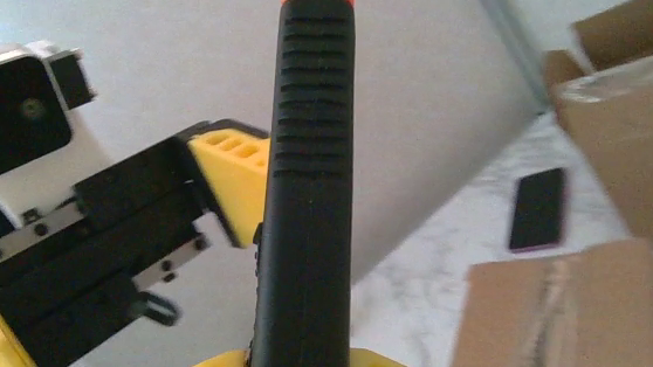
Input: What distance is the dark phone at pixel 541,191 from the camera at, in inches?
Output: Depth: 26 in.
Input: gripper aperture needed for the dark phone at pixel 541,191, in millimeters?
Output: About 65 mm, judging by the image.
